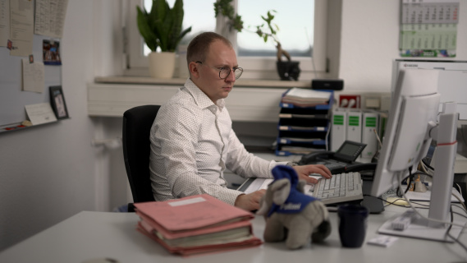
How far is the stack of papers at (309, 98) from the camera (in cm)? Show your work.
Opposite edges: (283, 95), (328, 101)
Real size across the line of sight ~ 23.5 cm
Size in pixels = sqrt((328 - 283)**2 + (101 - 95)**2) = 45 px
Focal length ~ 500 px
Distance = focal length * real size / size in pixels = 500 * 23.5 / 45 = 261.1 cm
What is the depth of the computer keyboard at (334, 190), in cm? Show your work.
Opposite edges: (312, 193), (362, 187)
Real size across the line of sight ~ 16.8 cm
Size in pixels = sqrt((362 - 312)**2 + (193 - 187)**2) = 50 px
Distance = focal length * real size / size in pixels = 500 * 16.8 / 50 = 168.0 cm
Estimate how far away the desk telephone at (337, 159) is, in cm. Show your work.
Opposite edges: (299, 161), (375, 165)
Real size across the line of sight ~ 34.1 cm
Size in pixels = sqrt((375 - 299)**2 + (165 - 161)**2) = 76 px
Distance = focal length * real size / size in pixels = 500 * 34.1 / 76 = 224.3 cm
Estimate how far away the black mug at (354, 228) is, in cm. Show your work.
Opposite edges: (352, 204), (352, 248)
Real size across the line of sight ~ 10.1 cm
Size in pixels = 248 - 204 = 44 px
Distance = focal length * real size / size in pixels = 500 * 10.1 / 44 = 114.8 cm
